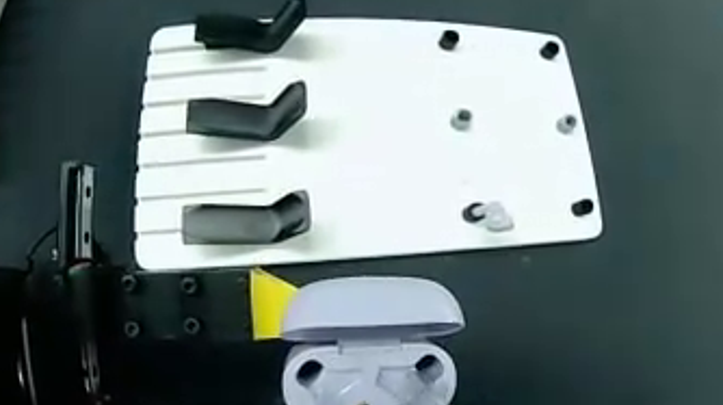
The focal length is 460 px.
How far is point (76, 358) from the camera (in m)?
0.113
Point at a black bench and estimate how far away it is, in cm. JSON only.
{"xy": [661, 83], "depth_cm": 35.3}
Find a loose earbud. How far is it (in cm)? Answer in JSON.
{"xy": [492, 217], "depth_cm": 24.5}
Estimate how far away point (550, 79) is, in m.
0.309
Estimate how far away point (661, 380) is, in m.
0.305
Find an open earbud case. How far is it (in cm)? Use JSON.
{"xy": [366, 384], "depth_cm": 11.2}
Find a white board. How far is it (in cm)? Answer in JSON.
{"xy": [379, 141], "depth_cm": 27.1}
